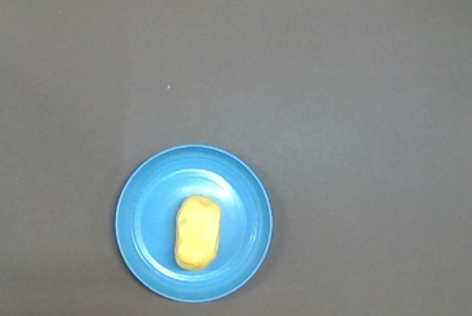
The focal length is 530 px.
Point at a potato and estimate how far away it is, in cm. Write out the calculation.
Pixel: (196, 233)
Opposite edges: (196, 271), (200, 195)
Span in pixels = sqrt((200 - 196)**2 + (271 - 195)**2) = 76 px
Real span ~ 9.1 cm
Distance from the camera = focal length * real span / span in pixels = 530 * 9.1 / 76 = 63.5 cm
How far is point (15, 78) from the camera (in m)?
0.69
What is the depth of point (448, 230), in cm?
68.5
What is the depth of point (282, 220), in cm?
68.6
